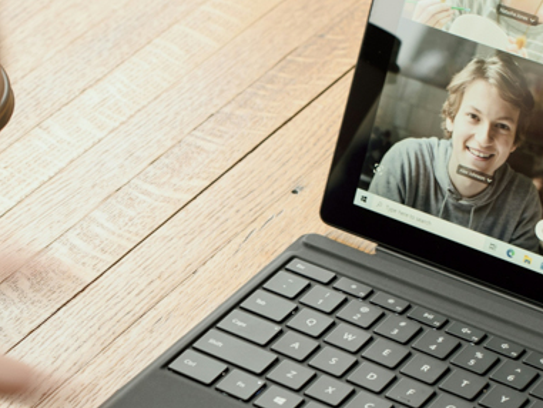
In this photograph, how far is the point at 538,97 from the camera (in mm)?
933

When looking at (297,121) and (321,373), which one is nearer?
(321,373)

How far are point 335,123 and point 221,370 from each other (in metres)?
0.33

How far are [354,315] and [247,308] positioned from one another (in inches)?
2.9

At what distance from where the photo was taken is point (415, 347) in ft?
2.99

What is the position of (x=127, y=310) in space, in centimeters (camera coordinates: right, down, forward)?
(-10, 7, 95)

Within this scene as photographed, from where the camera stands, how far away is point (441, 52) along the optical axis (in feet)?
3.17

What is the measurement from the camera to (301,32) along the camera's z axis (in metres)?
1.27

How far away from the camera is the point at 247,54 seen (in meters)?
1.23

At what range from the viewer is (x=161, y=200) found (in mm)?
1058

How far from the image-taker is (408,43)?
97 centimetres

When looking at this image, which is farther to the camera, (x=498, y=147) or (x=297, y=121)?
(x=297, y=121)

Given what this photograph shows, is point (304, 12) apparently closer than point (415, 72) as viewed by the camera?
No

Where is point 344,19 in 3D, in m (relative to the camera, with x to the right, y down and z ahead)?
(0.07, -0.17, 1.29)

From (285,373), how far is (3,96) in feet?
0.83

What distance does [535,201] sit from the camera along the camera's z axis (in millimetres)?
936

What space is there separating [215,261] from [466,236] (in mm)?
181

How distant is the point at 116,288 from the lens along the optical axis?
0.97 meters

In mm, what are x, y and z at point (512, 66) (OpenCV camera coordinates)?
(164, -93, 945)

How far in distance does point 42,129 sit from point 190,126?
121 millimetres

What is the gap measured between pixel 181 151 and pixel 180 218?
9cm
